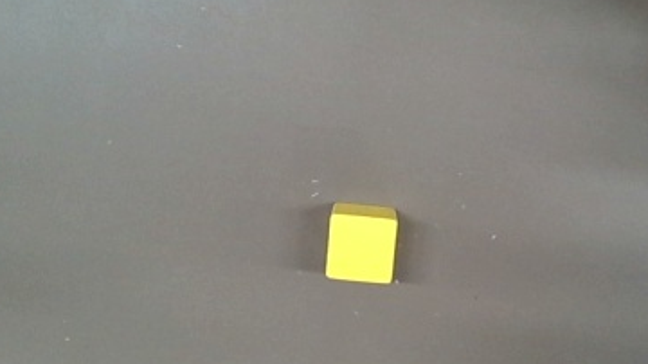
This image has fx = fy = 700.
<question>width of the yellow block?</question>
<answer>about 2 inches</answer>
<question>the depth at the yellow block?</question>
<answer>about 20 inches</answer>
